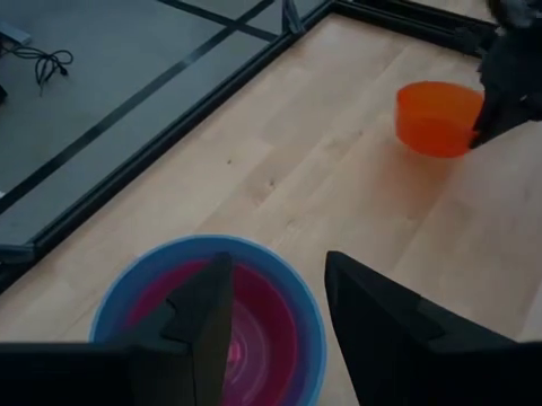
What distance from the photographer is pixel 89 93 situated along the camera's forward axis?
1.762 m

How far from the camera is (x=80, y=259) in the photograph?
433 mm

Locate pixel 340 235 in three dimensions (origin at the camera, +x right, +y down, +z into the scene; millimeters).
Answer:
(82, 39, 443)

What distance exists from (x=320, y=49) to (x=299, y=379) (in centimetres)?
57.0

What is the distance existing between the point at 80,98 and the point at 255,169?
1.609m

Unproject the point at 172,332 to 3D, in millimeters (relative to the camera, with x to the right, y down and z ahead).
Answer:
(-17, 22, 60)

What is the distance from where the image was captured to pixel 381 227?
17.60 inches

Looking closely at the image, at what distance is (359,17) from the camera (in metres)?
0.704

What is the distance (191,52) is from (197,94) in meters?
0.350

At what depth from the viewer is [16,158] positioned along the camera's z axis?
1536 millimetres

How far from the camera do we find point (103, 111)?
66.20 inches

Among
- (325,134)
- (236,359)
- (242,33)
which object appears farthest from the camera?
(242,33)

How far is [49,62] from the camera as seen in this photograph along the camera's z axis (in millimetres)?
1898

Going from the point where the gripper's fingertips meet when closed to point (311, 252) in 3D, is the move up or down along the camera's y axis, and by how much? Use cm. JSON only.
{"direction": "down", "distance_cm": 3.7}

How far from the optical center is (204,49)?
1.929 meters

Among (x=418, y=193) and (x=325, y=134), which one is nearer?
(x=418, y=193)

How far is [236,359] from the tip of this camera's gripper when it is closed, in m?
0.199

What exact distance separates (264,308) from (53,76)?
2072mm

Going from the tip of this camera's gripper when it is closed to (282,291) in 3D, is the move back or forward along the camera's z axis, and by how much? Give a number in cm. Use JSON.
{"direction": "forward", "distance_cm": 17.3}

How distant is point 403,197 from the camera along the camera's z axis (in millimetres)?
471

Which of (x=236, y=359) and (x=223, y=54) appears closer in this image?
(x=236, y=359)

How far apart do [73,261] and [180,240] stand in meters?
0.248

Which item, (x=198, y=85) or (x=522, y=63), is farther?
(x=198, y=85)

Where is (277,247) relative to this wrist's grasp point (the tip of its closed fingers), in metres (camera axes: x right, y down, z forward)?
(0.003, 0.033, 0.326)

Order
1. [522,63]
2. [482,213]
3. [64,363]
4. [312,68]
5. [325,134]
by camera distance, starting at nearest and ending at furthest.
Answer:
[64,363], [522,63], [482,213], [325,134], [312,68]

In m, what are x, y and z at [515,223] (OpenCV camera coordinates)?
(0.289, 0.025, 0.446)

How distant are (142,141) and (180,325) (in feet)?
5.296
